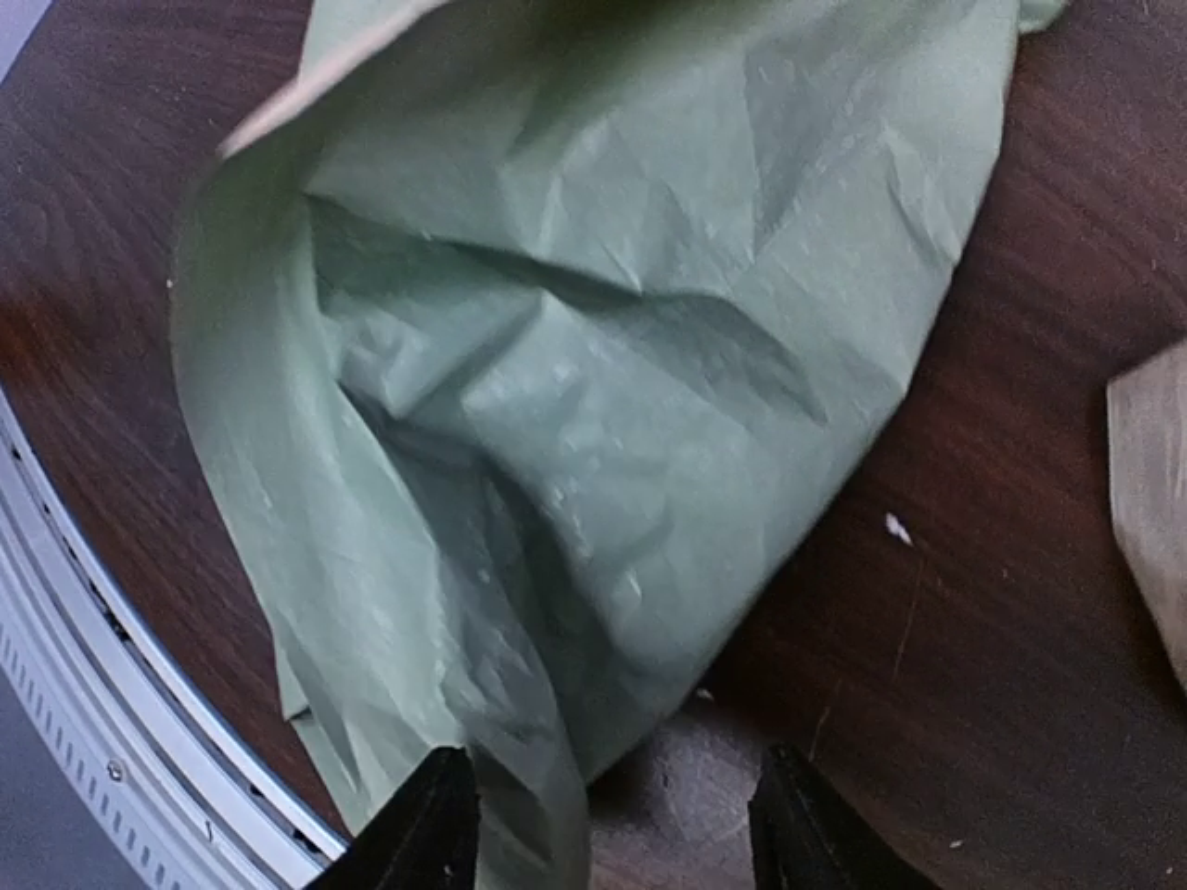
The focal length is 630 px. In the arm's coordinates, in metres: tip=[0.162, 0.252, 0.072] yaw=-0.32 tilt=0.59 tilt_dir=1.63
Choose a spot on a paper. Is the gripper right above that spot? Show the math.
Paper: at (549, 241)
Where the gripper would land: (650, 717)
Error right in the image ≈ -0.015 m
Error up in the image ≈ 0.099 m
Image right, in the arm's axes = (cos(yaw), sin(yaw)) = (cos(-0.32), sin(-0.32)) = (0.949, -0.315)
Image up, in the arm's axes = (-sin(yaw), cos(yaw)) = (0.315, 0.949)
Move = error right × image right + error up × image up = -0.015 × (0.949, -0.315) + 0.099 × (0.315, 0.949) = (0.017, 0.099) m
Goal = tip + move = (0.162, 0.252) + (0.017, 0.099) = (0.179, 0.351) m
Distance to move = √(0.017² + 0.099²) = 0.100 m
Lined up (within 0.02 m)? 0.100 ≥ 0.02, so no
